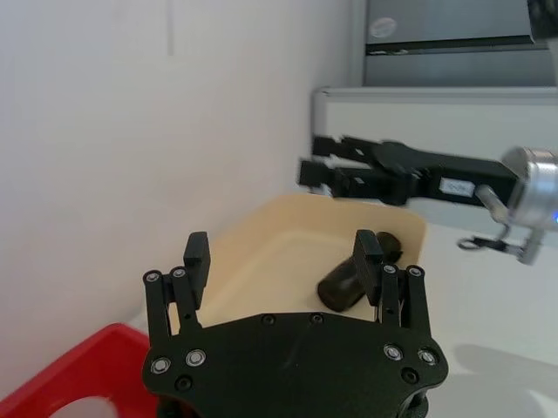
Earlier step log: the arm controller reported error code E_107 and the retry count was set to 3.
1. Let me know the depth of the point at (343,285).
43.1 centimeters.
2. Find the depth of the surface at (214,393).
9.0 centimeters.
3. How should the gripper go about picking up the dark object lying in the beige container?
Grip gently around its middle
4. i need the depth for the surface at (419,286)
14.4 centimeters.
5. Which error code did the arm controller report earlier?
The arm controller reported error code E_107.
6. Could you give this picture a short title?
Two robot grippers near a bin
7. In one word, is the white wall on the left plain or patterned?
Plain
